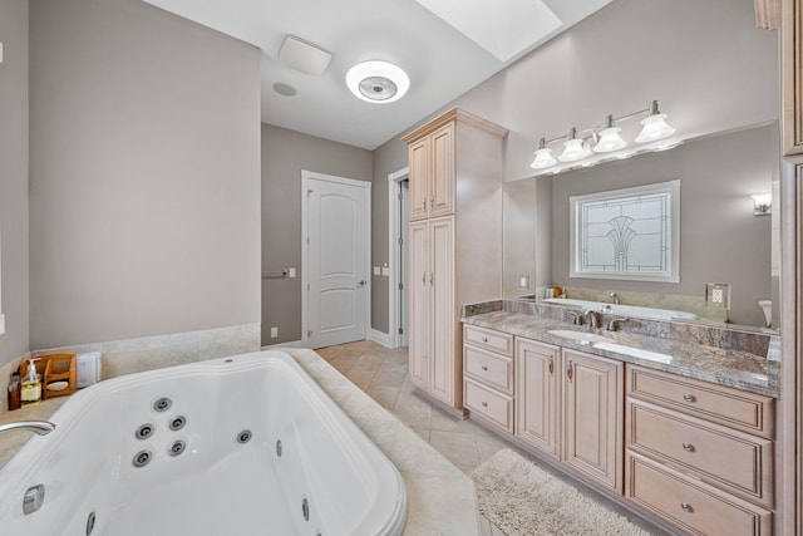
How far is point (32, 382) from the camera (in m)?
1.325
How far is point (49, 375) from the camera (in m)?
1.438
